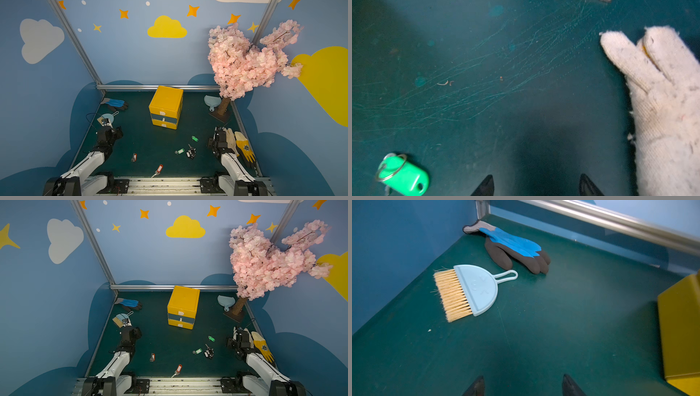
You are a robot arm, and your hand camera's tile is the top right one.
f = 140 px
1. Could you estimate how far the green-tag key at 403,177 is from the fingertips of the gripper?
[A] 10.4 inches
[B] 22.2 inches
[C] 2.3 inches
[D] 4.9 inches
[D] 4.9 inches
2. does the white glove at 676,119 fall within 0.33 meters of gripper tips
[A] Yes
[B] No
[A] Yes
